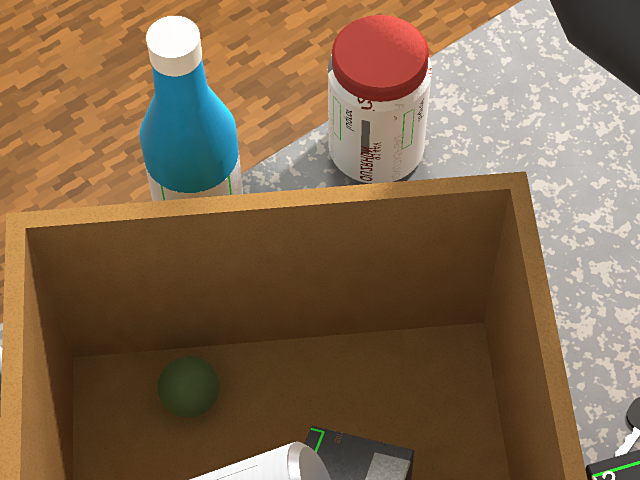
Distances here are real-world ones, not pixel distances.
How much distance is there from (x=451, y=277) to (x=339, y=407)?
115 millimetres

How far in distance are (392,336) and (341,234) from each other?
13.6 cm

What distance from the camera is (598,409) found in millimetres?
918

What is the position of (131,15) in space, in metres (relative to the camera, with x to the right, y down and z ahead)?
(-0.297, -0.353, 2.200)

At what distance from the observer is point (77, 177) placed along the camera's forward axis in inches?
80.51

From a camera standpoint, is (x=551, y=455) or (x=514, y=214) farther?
(x=514, y=214)

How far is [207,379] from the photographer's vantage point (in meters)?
0.891

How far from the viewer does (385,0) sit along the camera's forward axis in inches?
87.05

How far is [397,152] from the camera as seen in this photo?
973mm

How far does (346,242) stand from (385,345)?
12.5 cm

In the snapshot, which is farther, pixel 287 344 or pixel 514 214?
pixel 287 344

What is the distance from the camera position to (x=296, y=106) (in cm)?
210.7

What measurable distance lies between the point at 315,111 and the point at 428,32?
0.231 metres

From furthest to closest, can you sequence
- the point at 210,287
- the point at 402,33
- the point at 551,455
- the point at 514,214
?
the point at 402,33, the point at 210,287, the point at 514,214, the point at 551,455

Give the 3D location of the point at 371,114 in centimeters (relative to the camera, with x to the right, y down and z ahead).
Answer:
(3.4, -8.4, 93.1)

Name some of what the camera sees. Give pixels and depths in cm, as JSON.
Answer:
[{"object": "bottle", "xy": [186, 121], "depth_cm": 82.7}, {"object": "jar", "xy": [378, 98], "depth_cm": 92.0}]

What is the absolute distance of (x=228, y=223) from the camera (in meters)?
0.809

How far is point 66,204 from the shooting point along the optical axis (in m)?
2.021
